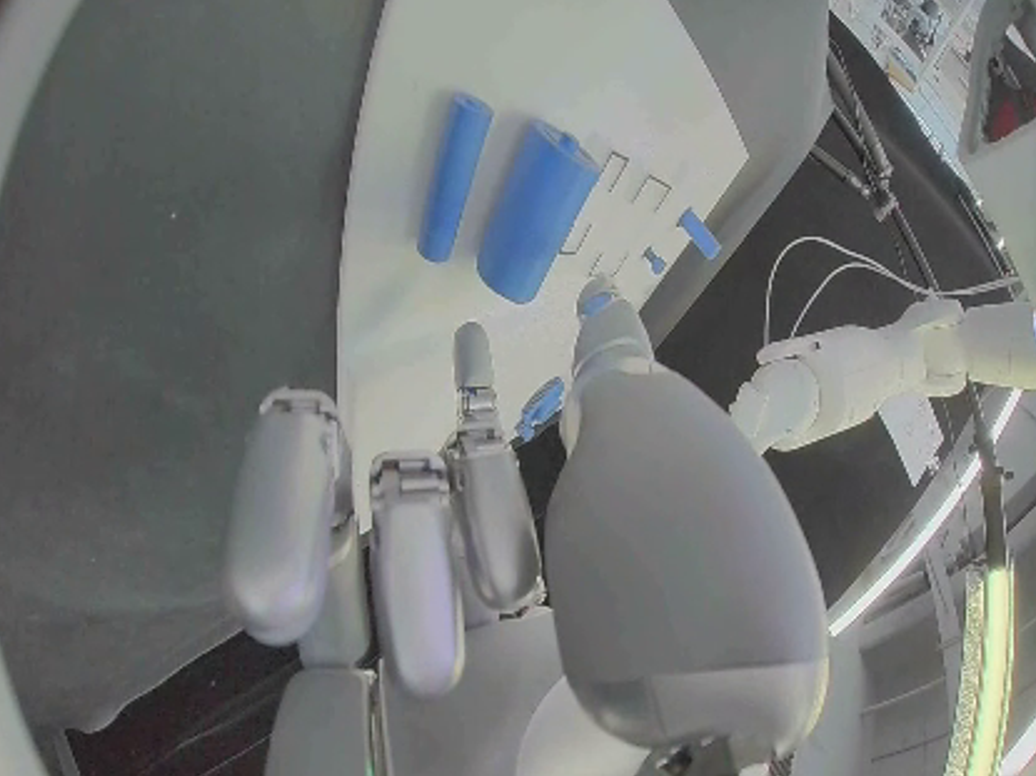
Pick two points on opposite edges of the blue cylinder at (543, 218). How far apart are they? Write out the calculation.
True span ≈ 2.9 cm
Edge pixels: (501, 198), (568, 231)
Span in pixels = √((568 − 501)² + (231 − 198)²) = 75 px
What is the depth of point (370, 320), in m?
0.13
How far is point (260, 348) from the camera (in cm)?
10.2
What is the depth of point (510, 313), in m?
0.21
